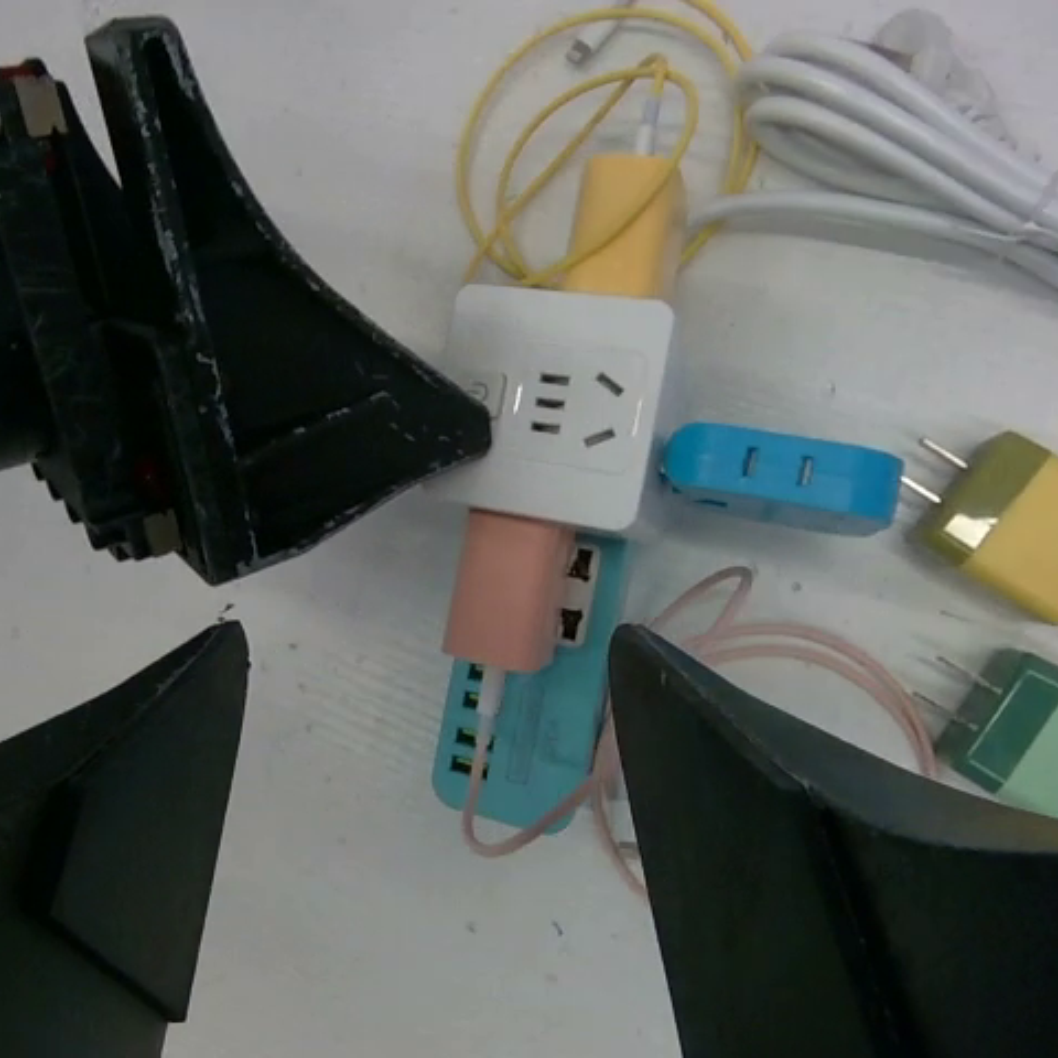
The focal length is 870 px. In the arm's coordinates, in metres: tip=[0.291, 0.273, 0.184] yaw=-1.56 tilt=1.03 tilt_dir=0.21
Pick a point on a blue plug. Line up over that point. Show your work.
Blue plug: pixel (821, 486)
Going straight down, the gripper lands at: (538, 646)
Gap right in the image ≈ 0.071 m
Gap up in the image ≈ 0.037 m
Image right, in the arm's axes = (cos(yaw), sin(yaw)) = (cos(-1.56), sin(-1.56)) = (0.011, -1.000)
Image up, in the arm's axes = (-sin(yaw), cos(yaw)) = (1.000, 0.011)
Move = gap right × image right + gap up × image up = 0.071 × (0.011, -1.000) + 0.037 × (1.000, 0.011) = (0.038, -0.071) m
New position = tip + move = (0.291, 0.273) + (0.038, -0.071) = (0.329, 0.202) m
Distance to move = √(0.038² + (-0.071)²) = 0.081 m
Lined up before the move (within 0.02 m)? 0.081 ≥ 0.02, so no
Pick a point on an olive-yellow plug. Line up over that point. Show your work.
Olive-yellow plug: pixel (1030, 527)
Going straight down, the gripper lands at: (538, 646)
Gap right in the image ≈ 0.132 m
Gap up in the image ≈ 0.033 m
Image right, in the arm's axes = (cos(yaw), sin(yaw)) = (cos(-1.56), sin(-1.56)) = (0.011, -1.000)
Image up, in the arm's axes = (-sin(yaw), cos(yaw)) = (1.000, 0.011)
Move = gap right × image right + gap up × image up = 0.132 × (0.011, -1.000) + 0.033 × (1.000, 0.011) = (0.034, -0.132) m
New position = tip + move = (0.291, 0.273) + (0.034, -0.132) = (0.325, 0.141) m
Distance to move = √(0.034² + (-0.132)²) = 0.136 m
Lined up before the move (within 0.02 m)? 0.136 ≥ 0.02, so no
